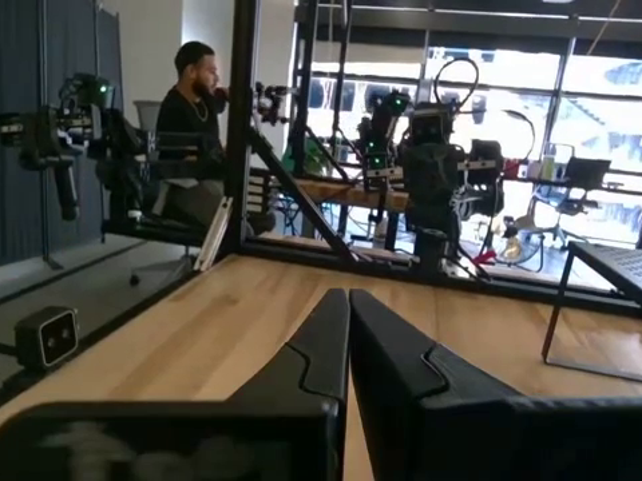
(1) Work out how far point (609, 458) is from the camera's viewpoint. Give it in cm.
Solution: ~3.8 cm.
(2) Checking: how far is point (438, 382) from my camera right now (cm)?
Solution: ~6.2 cm.
(3) What is the distance between the camera and point (153, 203) (cm)?
Solution: ~89.2 cm.
(4) How far apart are point (518, 222) and point (609, 458) in real space, point to point (cm)?
Solution: ~450.5 cm.
(5) Find the distance between point (518, 222) and the camera. Give it in cm.
Solution: ~414.3 cm.
